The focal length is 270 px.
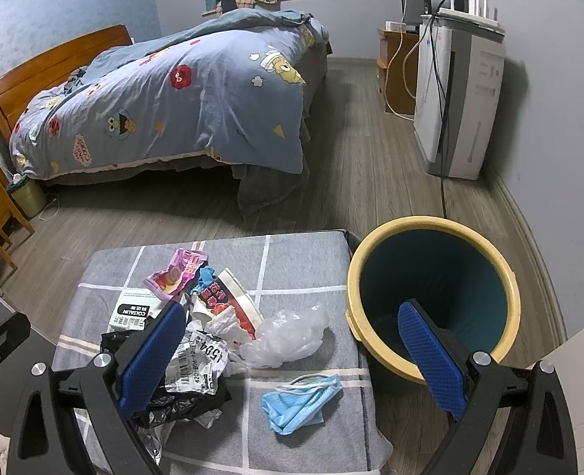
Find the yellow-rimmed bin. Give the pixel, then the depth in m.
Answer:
(506,277), 0.288 m

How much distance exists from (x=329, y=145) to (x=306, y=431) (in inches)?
42.10

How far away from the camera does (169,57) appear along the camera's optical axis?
24.07 inches

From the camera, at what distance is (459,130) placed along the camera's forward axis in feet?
2.421

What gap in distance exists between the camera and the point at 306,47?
2.881 feet

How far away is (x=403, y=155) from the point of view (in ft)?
3.317

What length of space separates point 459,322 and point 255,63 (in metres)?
0.732

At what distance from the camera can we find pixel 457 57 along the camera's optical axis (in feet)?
1.825

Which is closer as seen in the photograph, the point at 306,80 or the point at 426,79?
the point at 426,79

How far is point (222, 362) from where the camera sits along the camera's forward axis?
254 mm

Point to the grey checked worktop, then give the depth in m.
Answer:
[304, 260], 0.395 m

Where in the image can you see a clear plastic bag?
(289,335)

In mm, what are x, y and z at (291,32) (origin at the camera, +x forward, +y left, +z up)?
(793, 3, 788)

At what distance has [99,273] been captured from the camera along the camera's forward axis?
0.417m

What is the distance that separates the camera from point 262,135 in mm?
635

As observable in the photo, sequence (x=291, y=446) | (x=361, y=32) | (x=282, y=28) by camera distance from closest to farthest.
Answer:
(x=291, y=446)
(x=282, y=28)
(x=361, y=32)

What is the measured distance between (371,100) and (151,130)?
136.6 centimetres

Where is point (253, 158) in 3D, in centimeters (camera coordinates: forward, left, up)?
(67.5, 10.1, 21.0)

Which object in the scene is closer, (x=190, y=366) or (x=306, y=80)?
(x=190, y=366)

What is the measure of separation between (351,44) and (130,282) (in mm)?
3145
